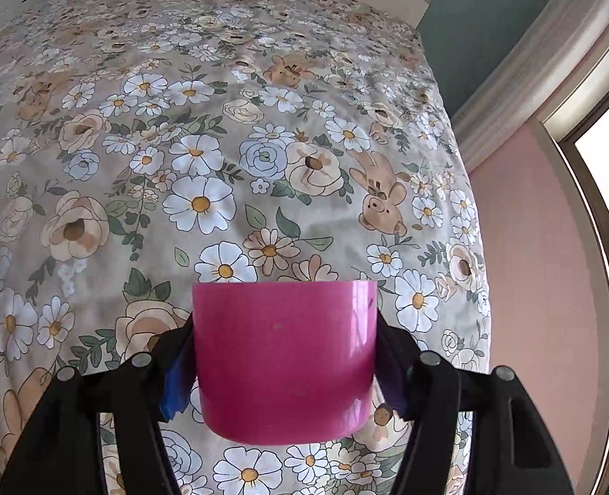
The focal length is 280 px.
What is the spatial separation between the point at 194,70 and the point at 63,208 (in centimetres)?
32.5

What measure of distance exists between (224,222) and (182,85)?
0.877 ft

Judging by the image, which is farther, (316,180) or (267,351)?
(316,180)

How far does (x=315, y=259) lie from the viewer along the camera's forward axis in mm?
297

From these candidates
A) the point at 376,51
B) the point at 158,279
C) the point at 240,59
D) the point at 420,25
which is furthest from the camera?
the point at 420,25

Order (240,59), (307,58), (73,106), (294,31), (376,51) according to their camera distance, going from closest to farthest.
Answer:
(73,106), (240,59), (307,58), (294,31), (376,51)

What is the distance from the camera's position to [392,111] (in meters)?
0.504

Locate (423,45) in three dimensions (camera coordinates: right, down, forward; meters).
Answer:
(0.685, -1.099, 1.124)

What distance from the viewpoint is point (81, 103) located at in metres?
0.272

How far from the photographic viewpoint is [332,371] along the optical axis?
0.074 metres

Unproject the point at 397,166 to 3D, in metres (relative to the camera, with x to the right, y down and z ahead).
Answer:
(0.152, -0.130, 0.420)

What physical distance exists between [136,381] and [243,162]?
0.300 meters

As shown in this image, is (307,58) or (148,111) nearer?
(148,111)

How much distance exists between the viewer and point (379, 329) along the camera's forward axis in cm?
9.1

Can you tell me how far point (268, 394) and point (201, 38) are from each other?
0.650 meters

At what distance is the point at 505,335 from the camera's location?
0.842 m

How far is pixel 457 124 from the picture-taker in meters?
1.330

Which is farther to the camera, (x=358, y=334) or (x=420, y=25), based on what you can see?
(x=420, y=25)

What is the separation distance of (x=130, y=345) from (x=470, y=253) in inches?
18.78

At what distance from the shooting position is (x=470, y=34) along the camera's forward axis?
0.964 meters

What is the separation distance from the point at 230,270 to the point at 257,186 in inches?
4.24

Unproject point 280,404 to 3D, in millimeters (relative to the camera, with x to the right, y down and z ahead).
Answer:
(-6, 46, 72)

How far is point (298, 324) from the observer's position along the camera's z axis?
0.240 feet
